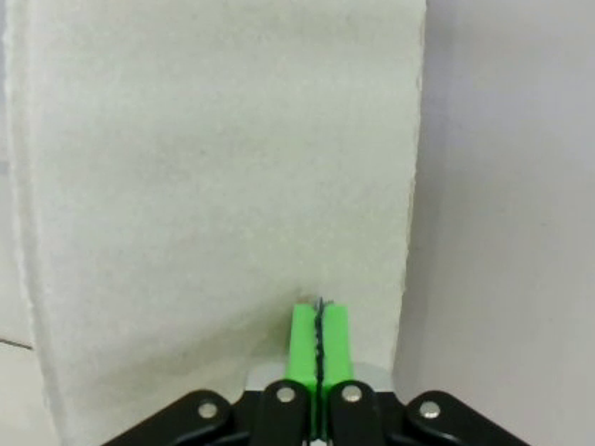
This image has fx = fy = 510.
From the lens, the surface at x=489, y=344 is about 21.5 cm away.
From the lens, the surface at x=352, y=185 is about 14.7 cm away.
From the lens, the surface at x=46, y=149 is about 10.4 cm away.
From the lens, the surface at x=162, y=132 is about 11.4 cm away.
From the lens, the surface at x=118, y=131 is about 10.8 cm away.
